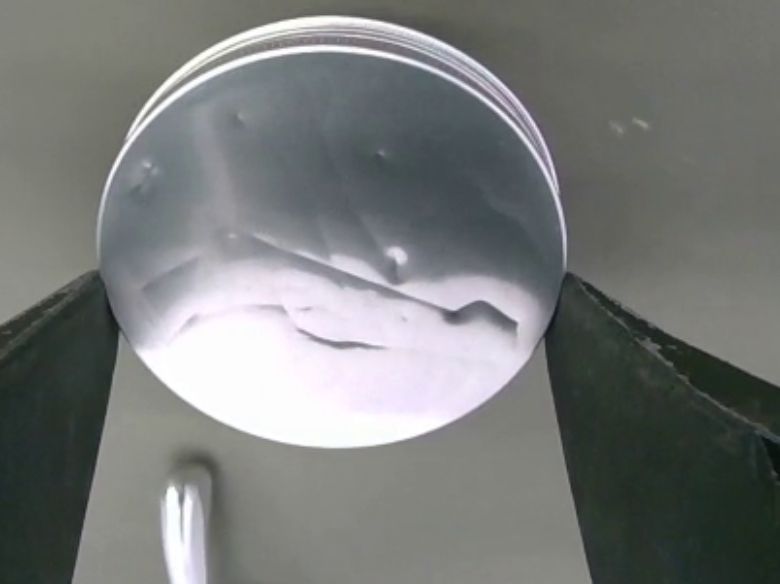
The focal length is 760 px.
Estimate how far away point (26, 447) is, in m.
0.101
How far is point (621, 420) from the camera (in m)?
0.107
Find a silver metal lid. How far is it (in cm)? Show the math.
Position in the image: (334, 222)
Opposite edges: (99, 232), (563, 232)
Size in the image = 563 − 99 = 464 px
Physical size ≈ 7.7 cm
Distance = focal length × physical size ÷ size in the image = 760 × 7.7 ÷ 464 = 12.6 cm
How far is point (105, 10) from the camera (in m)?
0.147
